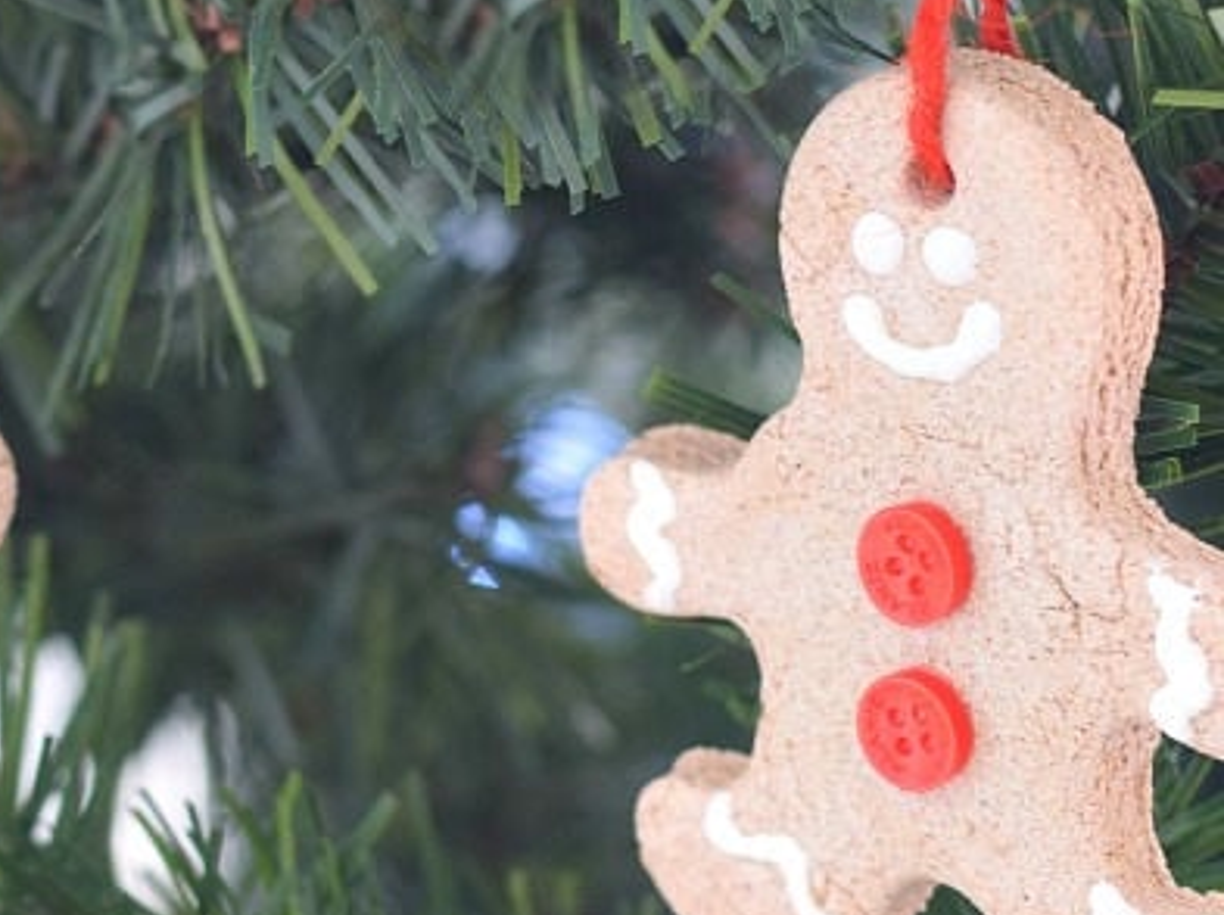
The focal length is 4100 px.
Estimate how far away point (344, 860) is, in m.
0.410
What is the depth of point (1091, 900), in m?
0.355
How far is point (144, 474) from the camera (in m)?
0.503
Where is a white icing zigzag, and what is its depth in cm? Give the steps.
Pixel: (1178, 658)
Edge pixels: (1163, 571), (1185, 742)
Size in the image = √((1185 − 1163)² + (742 − 571)²) = 172 px
Physical size ≈ 1.4 cm
Depth = focal length × physical size / size in the image = 4100 × 1.4 / 172 = 33.4 cm
